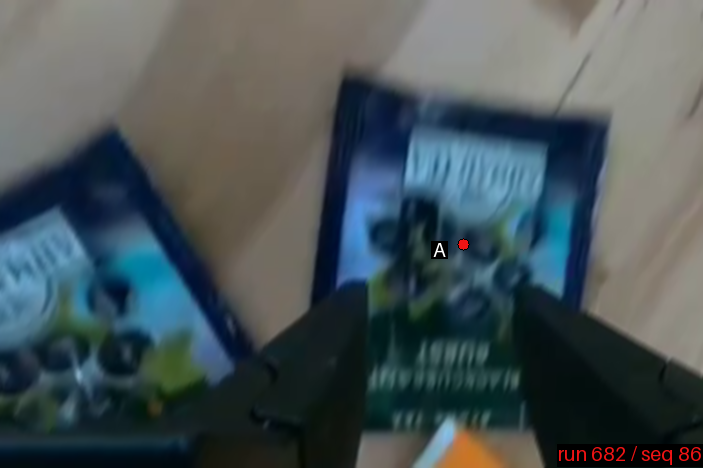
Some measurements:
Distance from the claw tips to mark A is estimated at twenty-three millimetres.
